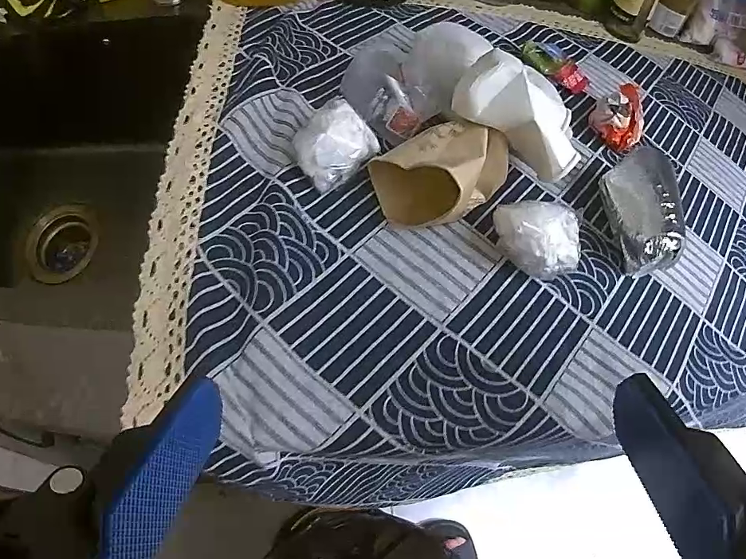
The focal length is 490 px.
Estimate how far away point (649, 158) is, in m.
0.341
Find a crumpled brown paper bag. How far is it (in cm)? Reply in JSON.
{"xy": [435, 182], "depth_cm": 30.5}
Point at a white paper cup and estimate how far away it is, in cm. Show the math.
Position in the image: (527, 111)
Edges: (465, 71), (578, 155)
Apparent size = sqrt((578 - 465)^2 + (155 - 71)^2) = 141 px
True size: about 9.2 cm
Distance from the camera = focal length * true size / apparent size = 490 * 9.2 / 141 = 32.0 cm
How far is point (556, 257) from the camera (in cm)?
30.7
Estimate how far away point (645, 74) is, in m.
0.504
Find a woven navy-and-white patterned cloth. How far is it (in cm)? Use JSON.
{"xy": [435, 334], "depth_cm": 29.7}
